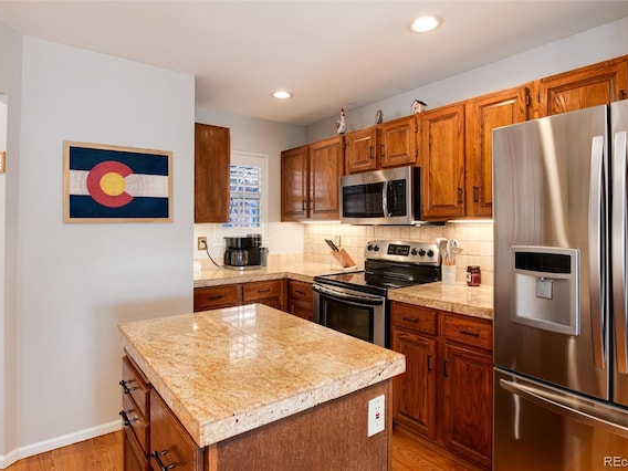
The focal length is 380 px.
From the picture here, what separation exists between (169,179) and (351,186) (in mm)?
1407

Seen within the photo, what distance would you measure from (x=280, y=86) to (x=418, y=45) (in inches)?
46.0

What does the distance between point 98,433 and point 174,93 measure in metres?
2.36

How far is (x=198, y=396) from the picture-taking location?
945 millimetres

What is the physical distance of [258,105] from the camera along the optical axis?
3.58 meters

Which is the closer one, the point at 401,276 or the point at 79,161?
the point at 79,161

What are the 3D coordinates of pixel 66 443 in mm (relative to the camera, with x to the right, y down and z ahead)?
(-1541, 1301, 2430)

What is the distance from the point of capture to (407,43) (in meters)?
2.30

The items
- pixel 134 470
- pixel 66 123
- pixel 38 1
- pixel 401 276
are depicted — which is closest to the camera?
pixel 134 470

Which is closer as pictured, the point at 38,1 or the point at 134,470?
the point at 134,470

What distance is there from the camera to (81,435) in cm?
248

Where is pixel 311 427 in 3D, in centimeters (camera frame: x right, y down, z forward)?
(-1, 51, 103)

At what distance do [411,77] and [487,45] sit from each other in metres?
0.61

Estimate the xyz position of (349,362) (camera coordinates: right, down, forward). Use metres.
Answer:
(0.11, 0.38, 1.16)

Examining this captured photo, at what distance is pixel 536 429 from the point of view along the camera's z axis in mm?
1707

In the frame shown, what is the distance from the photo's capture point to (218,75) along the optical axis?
2857 mm

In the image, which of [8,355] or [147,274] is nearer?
[8,355]

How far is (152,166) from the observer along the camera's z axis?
268cm

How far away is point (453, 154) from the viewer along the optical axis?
2484 millimetres

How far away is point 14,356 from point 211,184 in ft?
5.66

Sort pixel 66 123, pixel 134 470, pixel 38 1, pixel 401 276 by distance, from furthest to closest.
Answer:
1. pixel 401 276
2. pixel 66 123
3. pixel 38 1
4. pixel 134 470

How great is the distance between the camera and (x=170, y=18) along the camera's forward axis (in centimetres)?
207

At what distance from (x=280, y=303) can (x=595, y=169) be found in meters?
2.58
